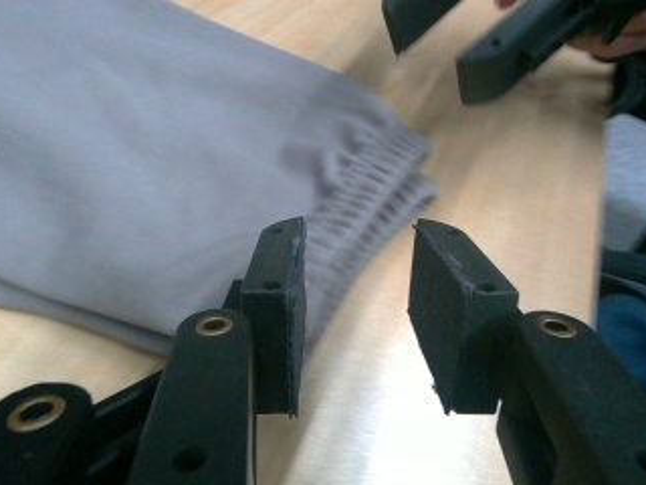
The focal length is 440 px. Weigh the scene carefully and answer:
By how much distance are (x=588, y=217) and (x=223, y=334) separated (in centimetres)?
21.6

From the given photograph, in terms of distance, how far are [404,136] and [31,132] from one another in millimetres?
165

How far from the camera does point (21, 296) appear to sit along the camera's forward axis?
140 mm

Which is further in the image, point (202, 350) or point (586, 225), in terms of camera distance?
point (586, 225)

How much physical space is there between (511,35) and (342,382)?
12.3cm

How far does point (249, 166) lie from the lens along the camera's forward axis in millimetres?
190

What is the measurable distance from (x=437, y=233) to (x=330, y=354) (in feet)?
0.246

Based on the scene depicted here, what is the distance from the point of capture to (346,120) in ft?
0.712

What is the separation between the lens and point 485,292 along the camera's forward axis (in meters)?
0.071

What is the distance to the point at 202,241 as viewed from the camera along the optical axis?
16.4cm

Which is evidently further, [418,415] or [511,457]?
[418,415]

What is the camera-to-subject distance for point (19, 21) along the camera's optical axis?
0.208 m

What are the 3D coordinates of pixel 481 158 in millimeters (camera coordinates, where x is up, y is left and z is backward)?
(44, -84, -232)

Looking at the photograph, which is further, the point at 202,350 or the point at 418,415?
the point at 418,415

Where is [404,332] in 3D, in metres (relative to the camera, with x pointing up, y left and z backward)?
(-0.033, -0.030, -0.162)

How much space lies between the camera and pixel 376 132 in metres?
0.217

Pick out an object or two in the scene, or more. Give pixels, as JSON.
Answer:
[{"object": "gathered elastic band", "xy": [366, 192]}]

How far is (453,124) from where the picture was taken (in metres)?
0.243
